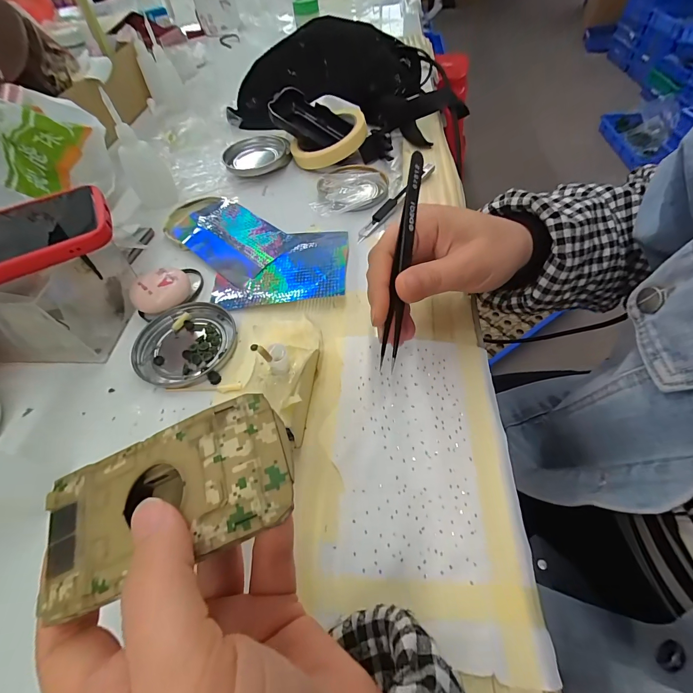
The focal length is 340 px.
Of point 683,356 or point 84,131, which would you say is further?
point 84,131

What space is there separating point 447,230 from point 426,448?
0.137 meters

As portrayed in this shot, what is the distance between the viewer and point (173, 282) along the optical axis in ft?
0.949

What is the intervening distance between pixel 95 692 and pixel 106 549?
0.038 metres

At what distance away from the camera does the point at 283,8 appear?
3.942 ft

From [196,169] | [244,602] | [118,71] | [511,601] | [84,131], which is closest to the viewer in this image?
[244,602]

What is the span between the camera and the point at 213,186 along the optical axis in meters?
0.409

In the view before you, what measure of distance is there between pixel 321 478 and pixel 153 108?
2.280 feet

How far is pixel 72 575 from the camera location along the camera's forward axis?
11.8 cm

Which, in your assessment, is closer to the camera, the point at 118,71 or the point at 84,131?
the point at 84,131

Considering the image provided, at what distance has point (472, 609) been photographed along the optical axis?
165 millimetres

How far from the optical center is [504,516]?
7.42 inches

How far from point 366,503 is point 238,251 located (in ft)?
0.830

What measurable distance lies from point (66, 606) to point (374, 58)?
0.597 m

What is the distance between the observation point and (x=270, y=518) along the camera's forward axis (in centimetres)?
11.3

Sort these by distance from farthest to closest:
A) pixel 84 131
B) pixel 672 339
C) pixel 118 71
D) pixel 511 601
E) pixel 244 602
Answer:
pixel 118 71
pixel 84 131
pixel 672 339
pixel 511 601
pixel 244 602

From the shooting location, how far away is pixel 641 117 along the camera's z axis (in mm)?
1887

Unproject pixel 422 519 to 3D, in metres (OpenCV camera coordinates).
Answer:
(0.043, 0.097, 0.191)

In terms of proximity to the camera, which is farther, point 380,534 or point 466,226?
point 466,226

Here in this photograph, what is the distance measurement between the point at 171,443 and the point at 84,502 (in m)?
0.038

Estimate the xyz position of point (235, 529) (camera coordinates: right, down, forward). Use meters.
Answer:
(-0.037, 0.061, 0.112)

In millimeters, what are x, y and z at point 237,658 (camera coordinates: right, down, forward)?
(-27, 77, 84)

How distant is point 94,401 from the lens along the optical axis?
25.0 centimetres
